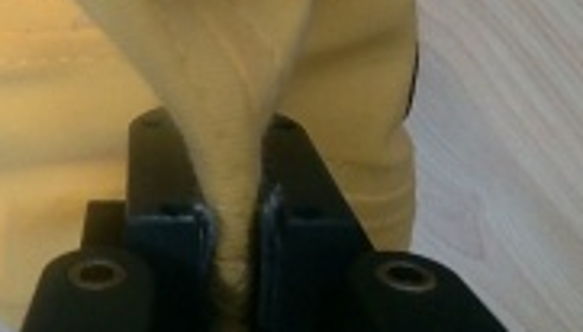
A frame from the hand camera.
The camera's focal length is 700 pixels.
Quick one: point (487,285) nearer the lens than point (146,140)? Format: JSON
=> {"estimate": false}
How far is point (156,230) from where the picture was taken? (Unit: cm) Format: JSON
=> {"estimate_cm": 7.8}
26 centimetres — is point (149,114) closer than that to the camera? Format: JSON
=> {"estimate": true}
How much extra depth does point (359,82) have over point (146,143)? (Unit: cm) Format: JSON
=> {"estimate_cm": 5.7}
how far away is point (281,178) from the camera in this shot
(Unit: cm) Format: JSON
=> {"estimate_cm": 8.8}
